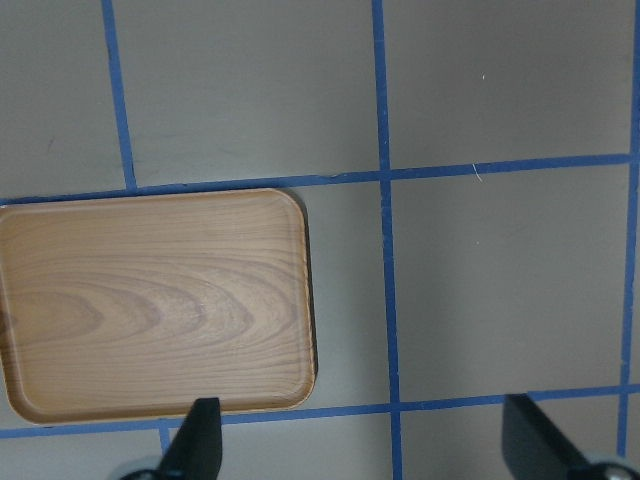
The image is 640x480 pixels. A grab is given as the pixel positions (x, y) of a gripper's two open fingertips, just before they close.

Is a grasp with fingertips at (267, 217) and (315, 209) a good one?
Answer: No

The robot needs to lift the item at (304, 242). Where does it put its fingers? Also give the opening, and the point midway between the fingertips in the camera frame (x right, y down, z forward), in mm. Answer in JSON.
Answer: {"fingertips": [[293, 301], [322, 301]], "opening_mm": 29, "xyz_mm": [-14, 60, 462]}

